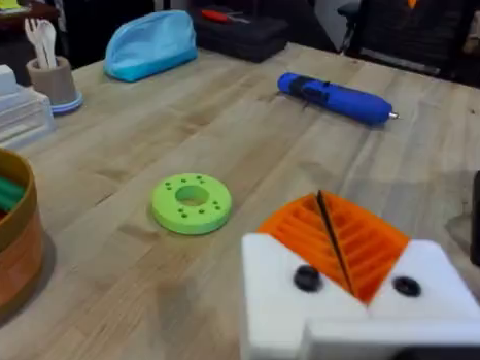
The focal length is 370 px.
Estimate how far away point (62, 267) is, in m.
0.348
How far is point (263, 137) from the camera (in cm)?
57.0
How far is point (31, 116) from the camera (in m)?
0.510
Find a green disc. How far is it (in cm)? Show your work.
Position in the image: (191, 200)
Edges: (151, 204), (231, 204)
Apparent size = 231 − 151 = 80 px
Physical size ≈ 8.6 cm
Depth = focal length × physical size ÷ apparent size = 370 × 8.6 ÷ 80 = 39.8 cm
